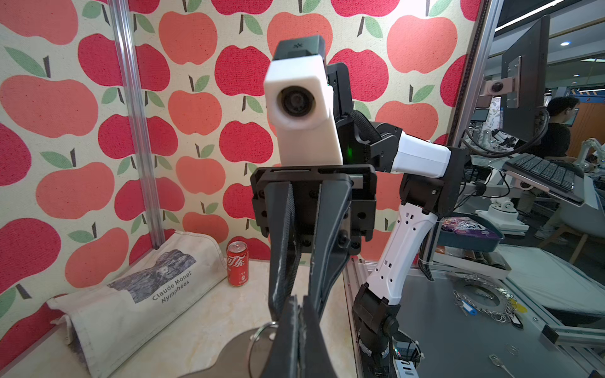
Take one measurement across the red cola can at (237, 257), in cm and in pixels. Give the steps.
True size ≈ 12.9 cm
Edges: (237, 241), (237, 286)
Size in the image = 286 − 241 = 45 px
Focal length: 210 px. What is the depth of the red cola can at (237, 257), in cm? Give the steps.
Distance from the camera = focal length × true size / size in the image = 210 × 12.9 / 45 = 60.2 cm
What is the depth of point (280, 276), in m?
0.112
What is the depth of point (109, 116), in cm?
64.5
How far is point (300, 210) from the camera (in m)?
0.170
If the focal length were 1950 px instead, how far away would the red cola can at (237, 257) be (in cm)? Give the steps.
Distance from the camera = focal length × true size / size in the image = 1950 × 12.9 / 45 = 559.0 cm
